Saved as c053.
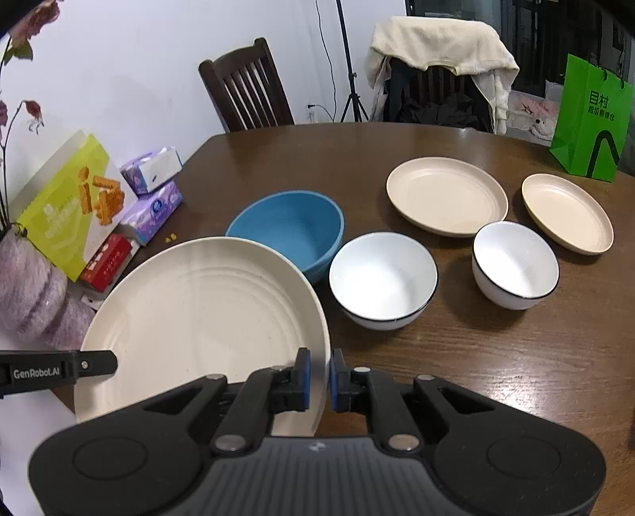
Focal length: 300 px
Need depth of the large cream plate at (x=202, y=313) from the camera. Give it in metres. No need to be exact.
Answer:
0.19 m
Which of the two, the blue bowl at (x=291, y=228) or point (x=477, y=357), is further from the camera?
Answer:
the blue bowl at (x=291, y=228)
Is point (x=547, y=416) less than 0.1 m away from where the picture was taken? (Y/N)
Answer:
N
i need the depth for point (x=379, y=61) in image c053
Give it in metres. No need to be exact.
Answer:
0.96 m
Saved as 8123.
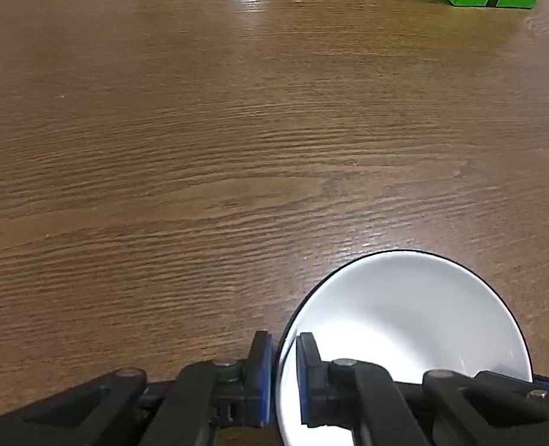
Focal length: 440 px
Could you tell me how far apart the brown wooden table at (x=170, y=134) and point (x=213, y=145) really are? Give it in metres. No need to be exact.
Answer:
0.03 m
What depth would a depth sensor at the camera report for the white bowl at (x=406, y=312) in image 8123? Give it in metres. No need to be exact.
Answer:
0.19 m
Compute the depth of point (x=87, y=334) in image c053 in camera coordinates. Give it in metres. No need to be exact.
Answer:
0.16 m
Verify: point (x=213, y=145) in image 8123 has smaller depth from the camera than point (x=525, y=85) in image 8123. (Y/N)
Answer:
Y
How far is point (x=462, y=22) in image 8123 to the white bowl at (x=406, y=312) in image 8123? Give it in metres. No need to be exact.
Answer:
0.37 m
